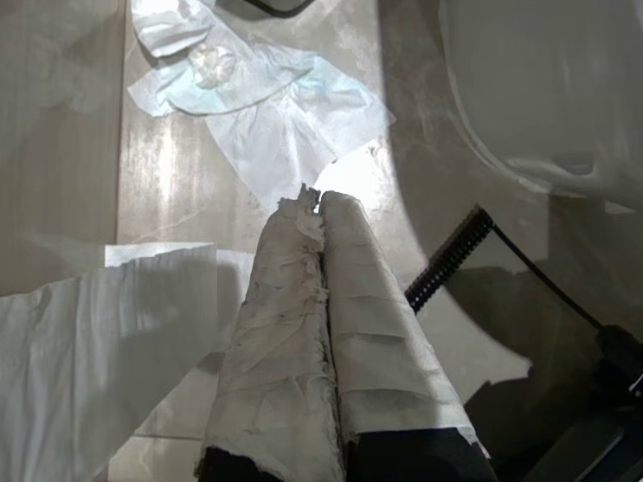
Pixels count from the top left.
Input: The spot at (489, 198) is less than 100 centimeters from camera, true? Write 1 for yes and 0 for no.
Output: 1
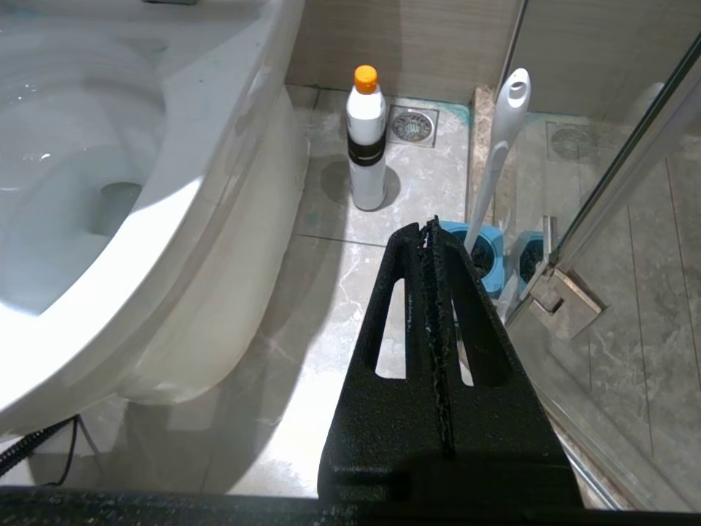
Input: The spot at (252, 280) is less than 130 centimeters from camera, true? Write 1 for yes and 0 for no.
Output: 1
